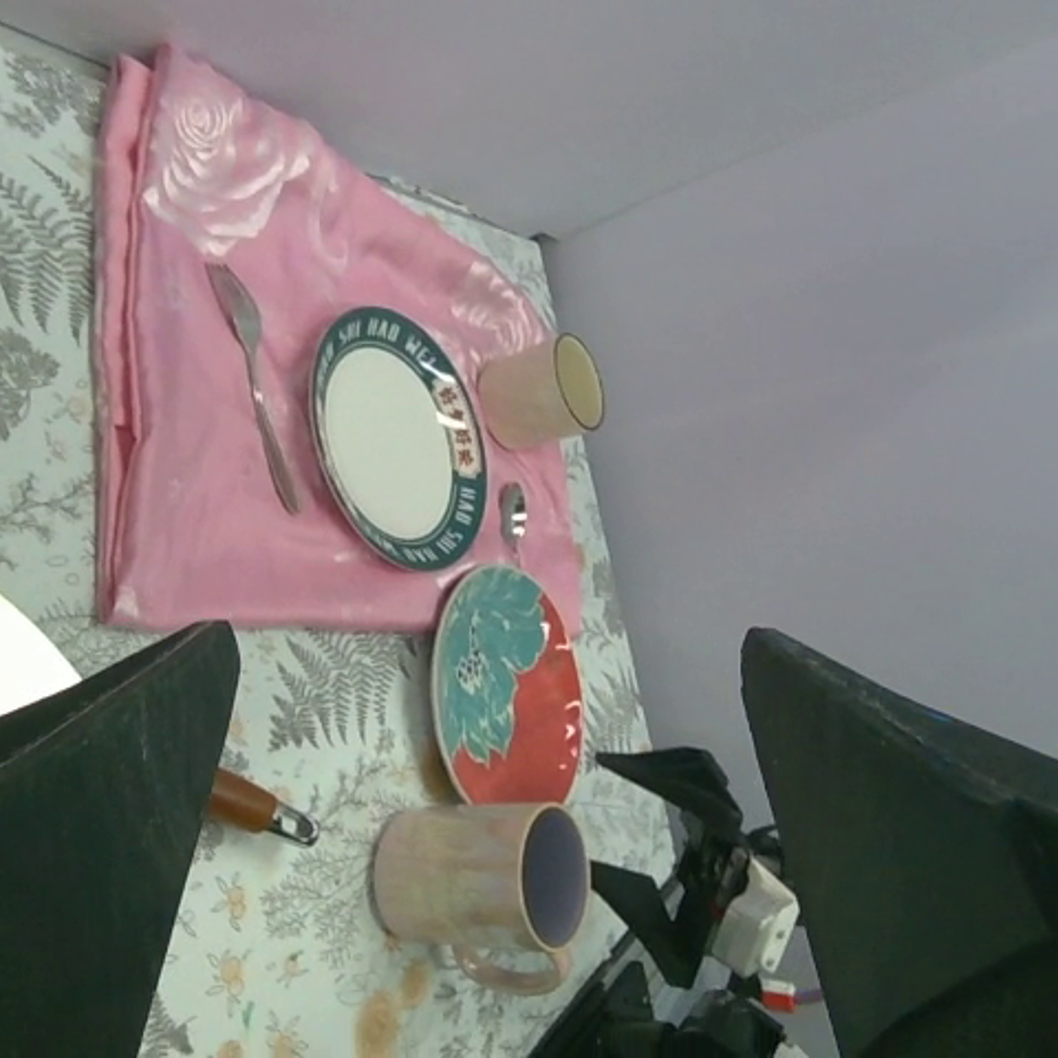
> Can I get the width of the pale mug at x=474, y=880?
The width of the pale mug at x=474, y=880 is 13.5cm.
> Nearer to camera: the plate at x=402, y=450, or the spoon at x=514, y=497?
When the plate at x=402, y=450 and the spoon at x=514, y=497 are compared by distance to the camera, the closer is the plate.
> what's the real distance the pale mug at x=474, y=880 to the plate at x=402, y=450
The distance separating the pale mug at x=474, y=880 and the plate at x=402, y=450 is roughly 31.0cm.
